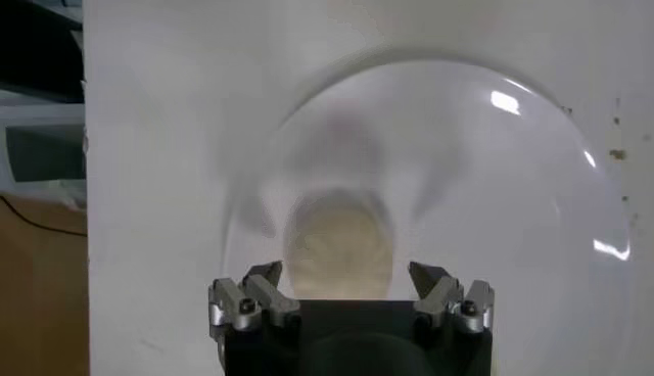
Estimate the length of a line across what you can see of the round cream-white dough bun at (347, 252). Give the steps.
Physical size ≈ 8.4 cm
Opposite edges: (286, 252), (391, 252)
Size in pixels = 391 - 286 = 105 px
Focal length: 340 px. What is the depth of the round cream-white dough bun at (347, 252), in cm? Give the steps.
Depth = focal length × physical size / size in pixels = 340 × 8.4 / 105 = 27.2 cm
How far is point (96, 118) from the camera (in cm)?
26.0
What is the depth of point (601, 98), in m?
0.291
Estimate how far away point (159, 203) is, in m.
0.262
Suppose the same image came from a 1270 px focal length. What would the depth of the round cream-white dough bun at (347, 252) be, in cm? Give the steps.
Depth = focal length × physical size / size in pixels = 1270 × 8.4 / 105 = 101.6 cm
